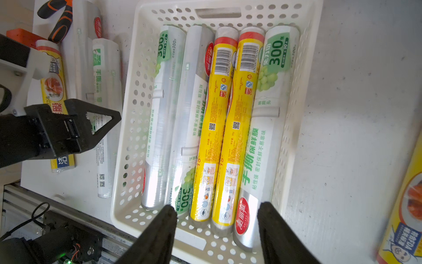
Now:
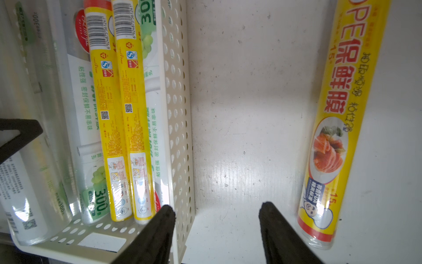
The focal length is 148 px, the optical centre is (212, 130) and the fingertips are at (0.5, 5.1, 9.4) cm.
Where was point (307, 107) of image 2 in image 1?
[397, 156]
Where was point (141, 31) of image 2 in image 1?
[265, 69]
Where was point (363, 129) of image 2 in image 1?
out of view
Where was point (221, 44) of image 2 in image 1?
[320, 87]
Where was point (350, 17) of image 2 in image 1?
out of view
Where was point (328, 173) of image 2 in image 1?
out of view
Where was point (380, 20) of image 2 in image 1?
out of view
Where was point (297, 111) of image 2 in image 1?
[387, 158]
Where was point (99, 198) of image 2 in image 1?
[185, 196]
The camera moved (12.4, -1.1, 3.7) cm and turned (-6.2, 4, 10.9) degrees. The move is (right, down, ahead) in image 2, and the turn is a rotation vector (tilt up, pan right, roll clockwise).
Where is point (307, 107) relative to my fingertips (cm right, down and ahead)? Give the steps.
In image 1: (397, 156)
Lens distortion: small
Corrected for the turn = (397, 156) rotated by (6.2, -4, -10.9) degrees = (373, 107)
Parallax in x = 373 - 307 = 66 px
Pixels from centre = 373 - 212 = 161 px
Depth = (focal length × move right - pixels from centre × move ahead) / parallax = (148 × 12.4 - 161 × 3.7) / 66 = (1835.2 - 595.7) / 66 = 1239.5 / 66 = 18.8 cm
Right of the camera ≈ 12.1 cm
Down from the camera ≈ -2.7 cm
Offset = (right, down, depth) - fingertips = (12.1, -2.7, 18.8) - (0.5, 5.1, 9.4) = (11.6, -7.8, 9.4) cm
Between the fingers? no
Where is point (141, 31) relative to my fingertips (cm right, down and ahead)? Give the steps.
In image 1: (265, 69)
Lens distortion: small
Corrected for the turn = (265, 69) rotated by (6.2, -4, -10.9) degrees = (242, 42)
Parallax in x = 242 - 141 = 101 px
Pixels from centre = 242 - 212 = 30 px
Depth = (focal length × move right - pixels from centre × move ahead) / parallax = (148 × 12.4 - 30 × 3.7) / 101 = (1835.2 - 111) / 101 = 1724.2 / 101 = 17.1 cm
Right of the camera ≈ -8.2 cm
Down from the camera ≈ -10.7 cm
Offset = (right, down, depth) - fingertips = (-8.2, -10.7, 17.1) - (0.5, 5.1, 9.4) = (-8.7, -15.8, 7.7) cm
Between the fingers? no
